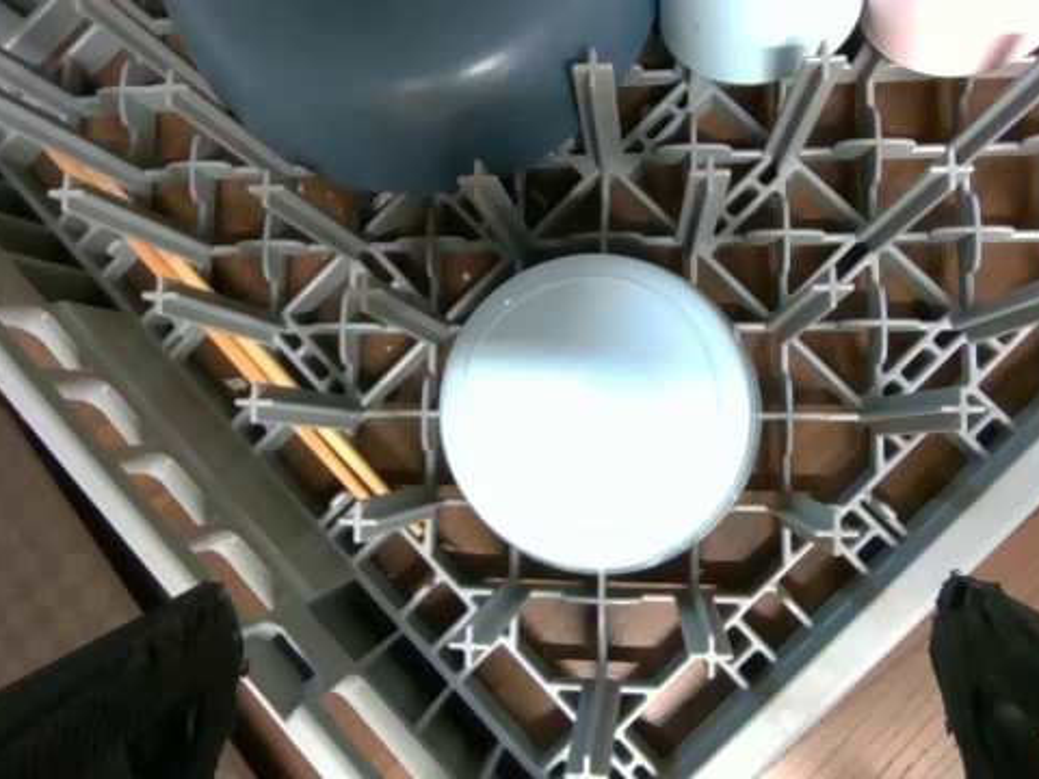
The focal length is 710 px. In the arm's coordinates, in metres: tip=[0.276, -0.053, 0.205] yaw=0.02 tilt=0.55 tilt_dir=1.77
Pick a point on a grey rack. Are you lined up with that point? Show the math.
Grey rack: at (22, 280)
Going straight down, the gripper lands at: (617, 543)
Gap right in the image: about -0.240 m
Gap up in the image: about 0.096 m
Image right, in the arm's axes = (cos(yaw), sin(yaw)) = (cos(0.02), sin(0.02)) = (1.000, 0.020)
Image up, in the arm's axes = (-sin(yaw), cos(yaw)) = (-0.020, 1.000)
Move = gap right * image right + gap up * image up = -0.240 * (1.000, 0.020) + 0.096 * (-0.020, 1.000) = (-0.242, 0.091) m
New position = tip + move = (0.276, -0.053) + (-0.242, 0.091) = (0.034, 0.038) m
Distance to move = sqrt((-0.242)^2 + 0.091^2) = 0.259 m
Lined up (within 0.02 m)? 0.259 >= 0.02, so no
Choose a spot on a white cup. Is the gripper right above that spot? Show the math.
White cup: at (743, 42)
Going straight down, the gripper lands at: (617, 543)
Gap right in the image: about 0.044 m
Gap up in the image: about 0.174 m
Image right, in the arm's axes = (cos(yaw), sin(yaw)) = (cos(0.02), sin(0.02)) = (1.000, 0.020)
Image up, in the arm's axes = (-sin(yaw), cos(yaw)) = (-0.020, 1.000)
Move = gap right * image right + gap up * image up = 0.044 * (1.000, 0.020) + 0.174 * (-0.020, 1.000) = (0.041, 0.175) m
New position = tip + move = (0.276, -0.053) + (0.041, 0.175) = (0.317, 0.122) m
Distance to move = sqrt(0.041^2 + 0.175^2) = 0.180 m
Lined up (within 0.02 m)? 0.180 >= 0.02, so no
